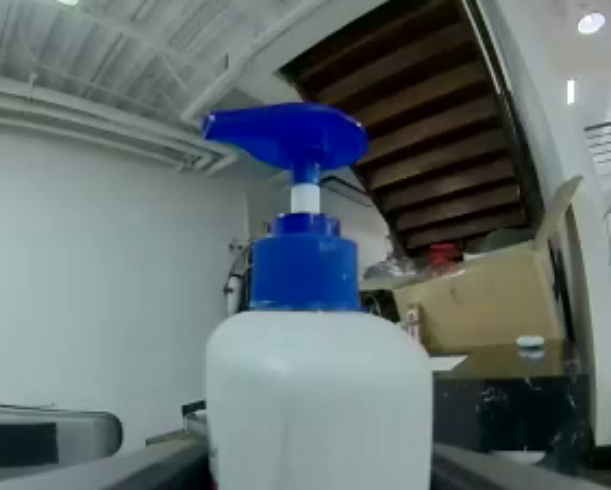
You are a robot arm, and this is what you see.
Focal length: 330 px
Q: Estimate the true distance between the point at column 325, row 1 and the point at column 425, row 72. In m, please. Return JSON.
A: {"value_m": 0.87}
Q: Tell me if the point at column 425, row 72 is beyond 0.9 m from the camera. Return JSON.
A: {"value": true}
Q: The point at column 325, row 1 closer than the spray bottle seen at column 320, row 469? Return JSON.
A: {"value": false}
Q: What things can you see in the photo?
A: There is a white bottle with a blue pump top, an open cardboard box, a dark marbled surface, a staircase, and pipes along the ceiling.
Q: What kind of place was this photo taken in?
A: It is an indoor space with white walls, exposed ceiling pipes and the underside of a staircase overhead.
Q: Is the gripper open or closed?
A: Open, with its jaws apart around the bottle
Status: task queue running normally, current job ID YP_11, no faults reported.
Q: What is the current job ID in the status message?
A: YP_11
